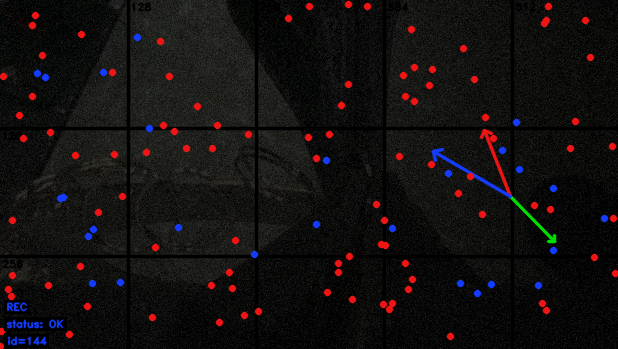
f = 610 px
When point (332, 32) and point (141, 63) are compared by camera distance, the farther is point (141, 63).
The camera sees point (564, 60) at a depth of 0.66 m.
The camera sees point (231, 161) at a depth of 0.52 m.
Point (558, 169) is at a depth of 0.58 m.
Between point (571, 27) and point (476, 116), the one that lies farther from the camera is point (571, 27).
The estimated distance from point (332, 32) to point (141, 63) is 0.42 m.
